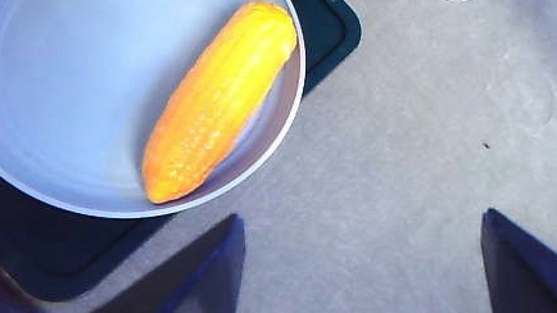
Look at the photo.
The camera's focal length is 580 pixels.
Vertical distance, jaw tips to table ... 0.257 metres
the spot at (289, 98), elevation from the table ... 0.037 metres
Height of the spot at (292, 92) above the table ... 0.038 metres
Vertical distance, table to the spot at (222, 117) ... 0.049 metres
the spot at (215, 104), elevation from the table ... 0.051 metres
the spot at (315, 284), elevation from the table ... 0.000 metres
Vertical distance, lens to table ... 0.374 metres
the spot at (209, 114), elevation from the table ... 0.051 metres
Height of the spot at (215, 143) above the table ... 0.044 metres
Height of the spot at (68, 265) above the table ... 0.000 metres
